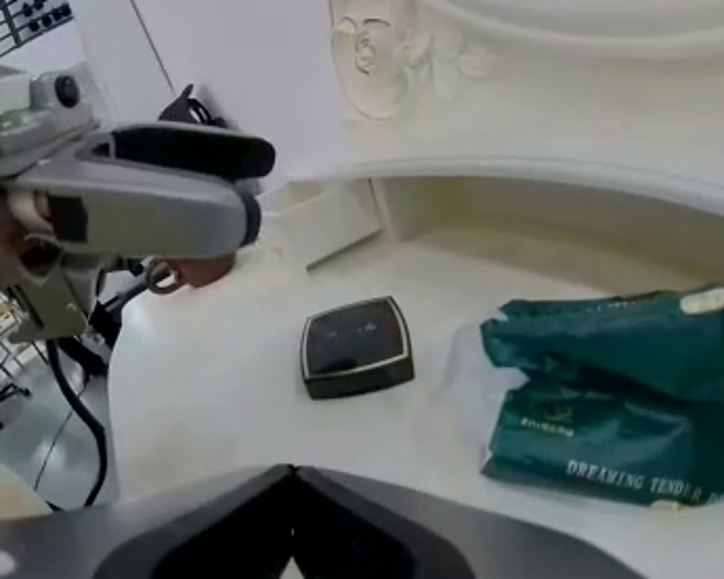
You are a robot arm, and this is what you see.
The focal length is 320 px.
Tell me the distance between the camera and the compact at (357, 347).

0.183 m

